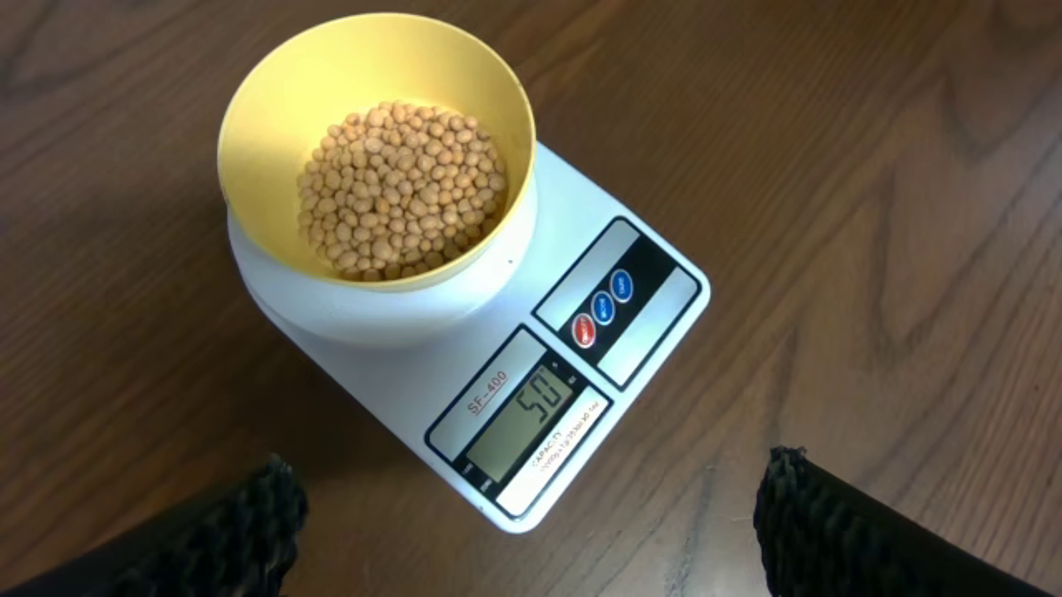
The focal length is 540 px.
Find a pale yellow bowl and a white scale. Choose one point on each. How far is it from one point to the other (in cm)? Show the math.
Pale yellow bowl: at (370, 58), depth ~ 23.4 cm
White scale: at (503, 397), depth ~ 23.9 cm
Offset across the image ~ 15.9 cm
Depth offset = 23.9 - 23.4 = 0.5 cm
Total distance = sqrt(offset across the image**2 + depth offset**2) = sqrt(15.9**2 + 0.5**2) = 15.9 cm
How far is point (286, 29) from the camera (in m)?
0.321
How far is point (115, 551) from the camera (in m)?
0.064
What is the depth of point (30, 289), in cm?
26.7
